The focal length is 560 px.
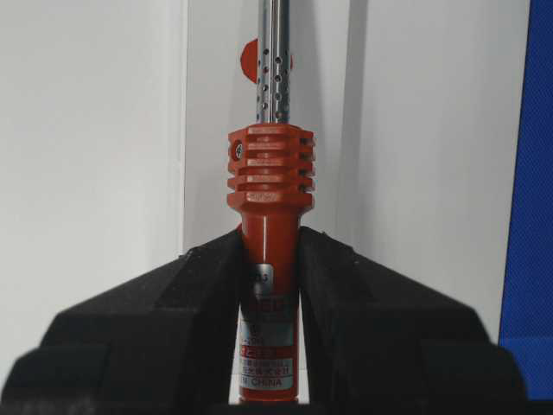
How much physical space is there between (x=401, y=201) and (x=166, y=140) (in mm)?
96

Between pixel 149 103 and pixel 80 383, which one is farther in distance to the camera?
pixel 149 103

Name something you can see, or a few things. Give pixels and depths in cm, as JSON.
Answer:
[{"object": "soldering iron", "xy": [267, 216], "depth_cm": 15.0}]

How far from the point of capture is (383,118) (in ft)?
0.719

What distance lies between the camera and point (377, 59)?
215 millimetres

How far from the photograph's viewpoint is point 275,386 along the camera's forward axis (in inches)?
5.81

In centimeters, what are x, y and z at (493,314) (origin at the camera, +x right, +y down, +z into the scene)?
(9.7, 4.3, 24.6)

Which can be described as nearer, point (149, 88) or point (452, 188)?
point (149, 88)

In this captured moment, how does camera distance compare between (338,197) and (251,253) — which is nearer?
(251,253)

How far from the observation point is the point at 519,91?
0.759 feet

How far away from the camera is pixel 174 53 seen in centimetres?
19.4

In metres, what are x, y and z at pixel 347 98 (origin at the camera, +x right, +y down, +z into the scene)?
(0.029, -0.044, 0.214)

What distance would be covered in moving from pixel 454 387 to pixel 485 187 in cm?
18.0

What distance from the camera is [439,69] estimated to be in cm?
22.1

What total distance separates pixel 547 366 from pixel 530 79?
0.425 feet

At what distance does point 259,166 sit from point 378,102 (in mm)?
88

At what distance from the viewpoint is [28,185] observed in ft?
0.636

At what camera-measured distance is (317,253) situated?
4.83 inches
